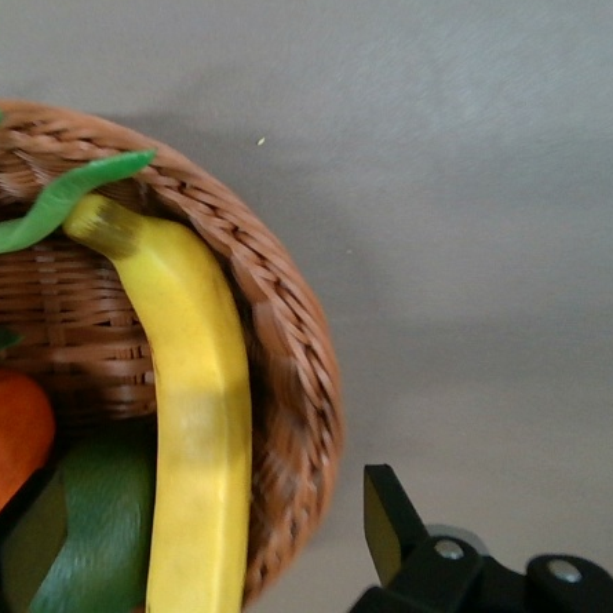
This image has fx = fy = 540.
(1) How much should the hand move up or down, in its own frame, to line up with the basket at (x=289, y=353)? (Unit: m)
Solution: up by 0.028
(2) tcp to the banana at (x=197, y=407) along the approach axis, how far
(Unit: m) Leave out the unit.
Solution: 0.048
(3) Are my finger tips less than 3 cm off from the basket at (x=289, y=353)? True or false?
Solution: False
